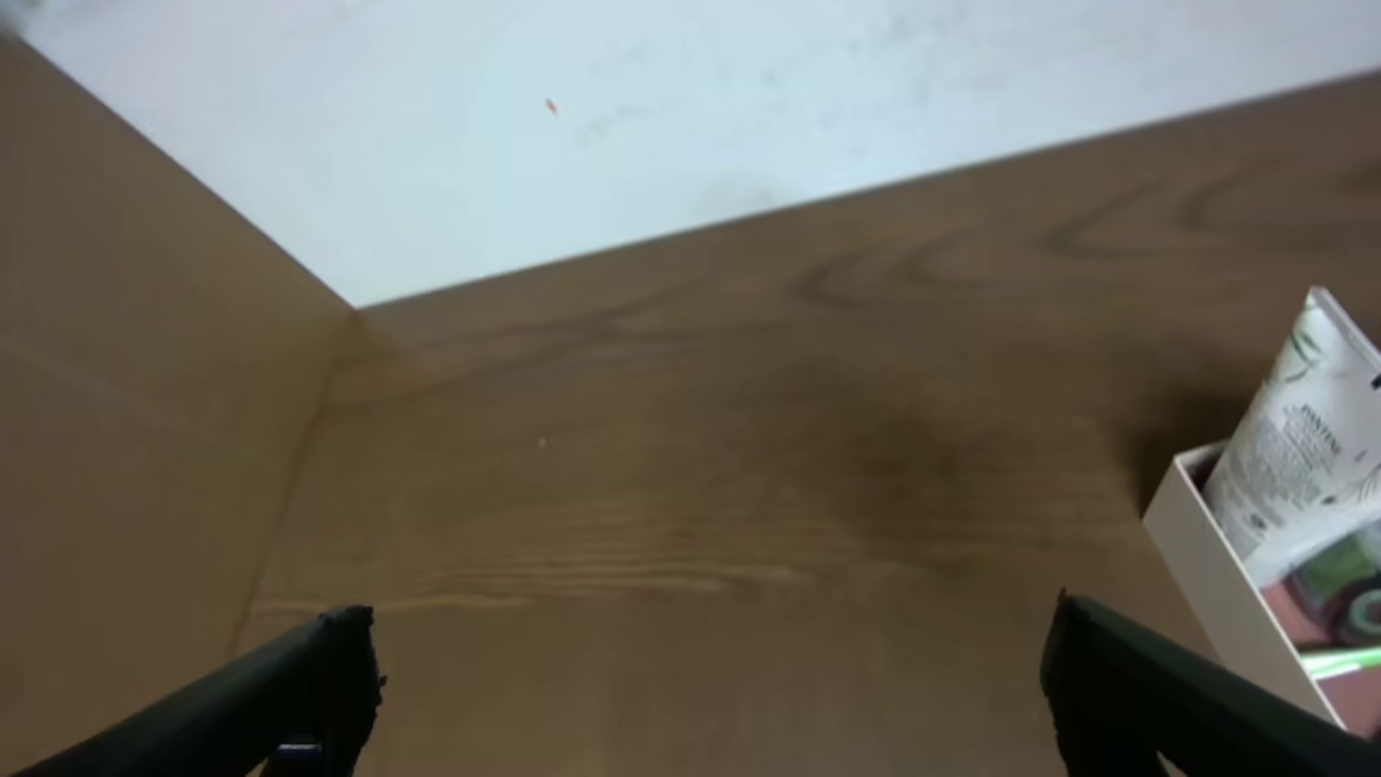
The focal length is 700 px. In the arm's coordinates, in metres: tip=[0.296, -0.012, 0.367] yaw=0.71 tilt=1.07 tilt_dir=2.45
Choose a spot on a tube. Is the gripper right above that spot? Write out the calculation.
Tube: at (1300, 424)
Spot straight below the gripper: below the picture
Error right in the picture ≈ 0.184 m
Error up in the picture ≈ 0.116 m
Picture right, in the arm's axes = (cos(yaw), sin(yaw)) = (cos(0.71), sin(0.71)) = (0.758, 0.652)
Picture up, in the arm's axes = (-sin(yaw), cos(yaw)) = (-0.652, 0.758)
Move = error right * picture right + error up * picture up = 0.184 * (0.758, 0.652) + 0.116 * (-0.652, 0.758) = (0.064, 0.208) m
Target = tip + move = (0.296, -0.012) + (0.064, 0.208) = (0.360, 0.196) m
Length of the move = sqrt(0.064^2 + 0.208^2) = 0.218 m
Lined up (within 0.02 m)? 0.218 >= 0.02, so no
